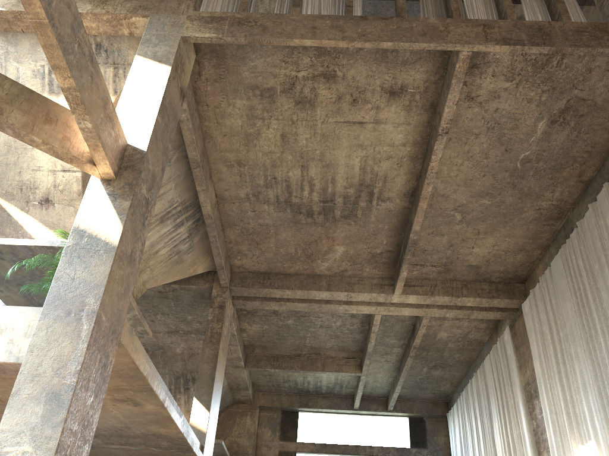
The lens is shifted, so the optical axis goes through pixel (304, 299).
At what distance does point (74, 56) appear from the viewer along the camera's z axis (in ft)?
17.5

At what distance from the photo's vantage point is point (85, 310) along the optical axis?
5550mm

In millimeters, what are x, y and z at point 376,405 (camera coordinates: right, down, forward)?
(3061, 4552, 22143)

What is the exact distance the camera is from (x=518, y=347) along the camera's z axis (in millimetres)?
14696

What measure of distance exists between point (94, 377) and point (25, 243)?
14.2 ft

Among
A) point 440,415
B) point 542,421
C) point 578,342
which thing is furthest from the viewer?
point 440,415

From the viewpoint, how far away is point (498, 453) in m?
15.4

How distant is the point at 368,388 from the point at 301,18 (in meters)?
15.6

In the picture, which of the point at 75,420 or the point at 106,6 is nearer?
the point at 75,420

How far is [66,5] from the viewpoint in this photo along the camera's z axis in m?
5.15

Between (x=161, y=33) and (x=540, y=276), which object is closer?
(x=161, y=33)

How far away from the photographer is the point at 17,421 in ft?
16.1

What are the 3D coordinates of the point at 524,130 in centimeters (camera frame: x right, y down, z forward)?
(423, -323, 1006)

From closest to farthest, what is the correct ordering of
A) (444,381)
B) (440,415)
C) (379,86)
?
1. (379,86)
2. (444,381)
3. (440,415)

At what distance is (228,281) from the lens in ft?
46.6

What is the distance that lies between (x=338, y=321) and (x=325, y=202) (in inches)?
221

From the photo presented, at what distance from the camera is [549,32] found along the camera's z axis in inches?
323

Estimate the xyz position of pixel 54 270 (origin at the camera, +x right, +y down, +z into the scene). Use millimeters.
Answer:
(-3510, -395, 7335)

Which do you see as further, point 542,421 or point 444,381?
point 444,381

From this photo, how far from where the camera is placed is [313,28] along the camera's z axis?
8265 mm

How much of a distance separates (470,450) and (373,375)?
14.5 ft

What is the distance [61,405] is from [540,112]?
30.6 ft

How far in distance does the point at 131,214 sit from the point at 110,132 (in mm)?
1013
